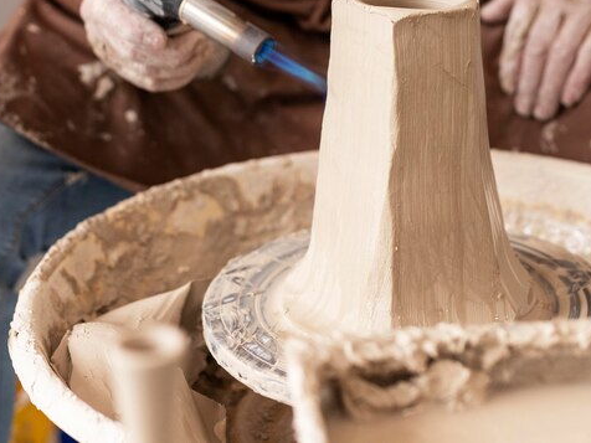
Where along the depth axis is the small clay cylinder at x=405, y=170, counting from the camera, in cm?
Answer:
114.8 cm.
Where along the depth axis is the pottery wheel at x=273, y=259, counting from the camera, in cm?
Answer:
127.6 cm.
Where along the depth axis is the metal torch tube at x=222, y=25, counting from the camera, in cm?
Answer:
125.2 cm.
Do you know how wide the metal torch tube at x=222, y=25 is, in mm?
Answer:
25 mm.
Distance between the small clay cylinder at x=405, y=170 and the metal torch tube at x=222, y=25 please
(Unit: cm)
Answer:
19.8 cm.
